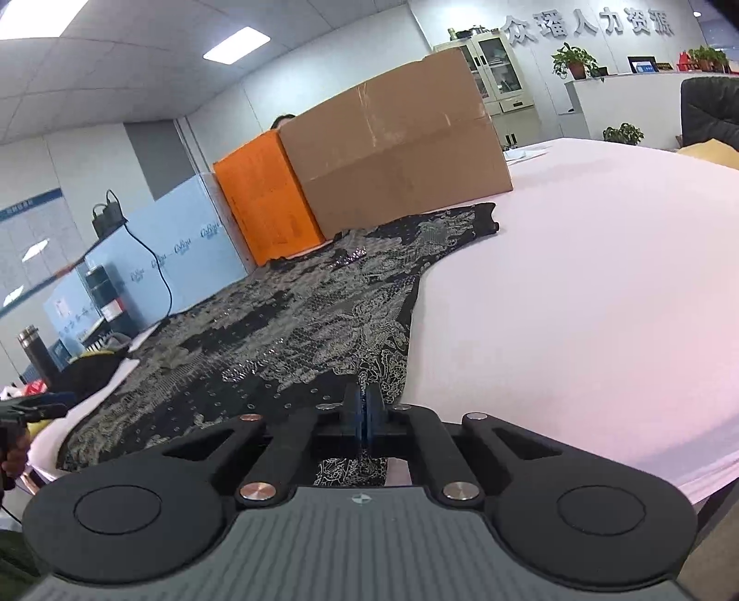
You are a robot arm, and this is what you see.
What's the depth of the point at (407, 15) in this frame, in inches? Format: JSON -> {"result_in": 120.2}
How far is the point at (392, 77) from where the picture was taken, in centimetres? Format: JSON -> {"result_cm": 52.8}
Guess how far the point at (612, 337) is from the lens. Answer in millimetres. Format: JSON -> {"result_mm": 169}
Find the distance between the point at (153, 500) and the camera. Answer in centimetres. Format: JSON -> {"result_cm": 4.7}
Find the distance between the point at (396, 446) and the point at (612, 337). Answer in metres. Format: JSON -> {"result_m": 0.167}
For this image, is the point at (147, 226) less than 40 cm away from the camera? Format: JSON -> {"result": false}
